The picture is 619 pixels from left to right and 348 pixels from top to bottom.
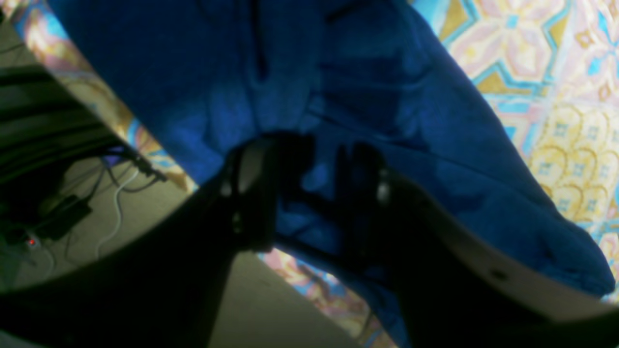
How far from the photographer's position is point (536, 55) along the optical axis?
16.1 cm

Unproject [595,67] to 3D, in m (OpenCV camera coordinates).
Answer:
(0.187, -0.070, 0.171)

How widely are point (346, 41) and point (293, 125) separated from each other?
0.051 m

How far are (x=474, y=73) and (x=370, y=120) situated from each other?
0.077m

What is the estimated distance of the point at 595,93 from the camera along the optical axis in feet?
0.580

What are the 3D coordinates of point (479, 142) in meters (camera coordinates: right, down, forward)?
(0.085, -0.016, 0.134)

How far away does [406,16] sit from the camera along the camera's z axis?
0.132 m

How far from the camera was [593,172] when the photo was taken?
0.654ft

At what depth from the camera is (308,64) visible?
0.136m

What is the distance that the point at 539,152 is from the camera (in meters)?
0.185

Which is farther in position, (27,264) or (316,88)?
(27,264)

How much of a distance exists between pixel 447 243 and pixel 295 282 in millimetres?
153

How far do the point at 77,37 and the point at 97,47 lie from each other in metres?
0.010

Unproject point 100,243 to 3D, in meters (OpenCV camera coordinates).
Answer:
(-0.681, 0.224, 0.851)

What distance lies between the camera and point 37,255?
33.41 inches

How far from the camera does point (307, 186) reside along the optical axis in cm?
13.3

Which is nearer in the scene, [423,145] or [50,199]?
[423,145]

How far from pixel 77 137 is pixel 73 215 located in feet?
2.707

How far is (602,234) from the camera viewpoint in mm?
221

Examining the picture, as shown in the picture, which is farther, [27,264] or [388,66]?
[27,264]

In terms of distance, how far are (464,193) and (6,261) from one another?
4.309 feet
